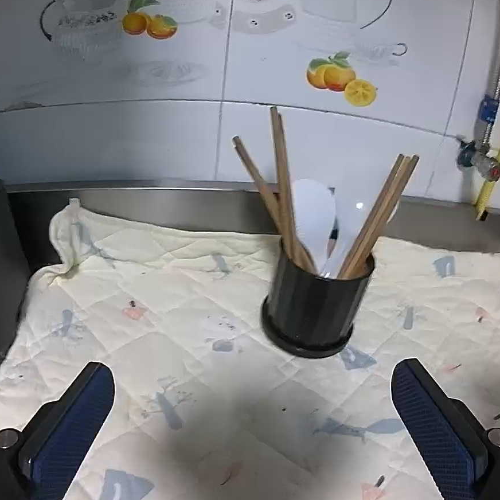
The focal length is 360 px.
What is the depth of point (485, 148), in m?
0.428
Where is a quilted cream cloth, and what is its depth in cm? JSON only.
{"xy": [245, 473], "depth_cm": 26.6}
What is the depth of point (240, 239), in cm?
48.0
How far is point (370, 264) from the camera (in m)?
0.361
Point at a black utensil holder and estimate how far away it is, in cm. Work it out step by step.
Position in the image: (308, 312)
Edge pixels: (270, 287), (356, 312)
Apparent span = sqrt((356 - 270)^2 + (312 - 287)^2) = 90 px
Actual span: about 9.5 cm
Depth = focal length * actual span / apparent span = 360 * 9.5 / 90 = 38.0 cm
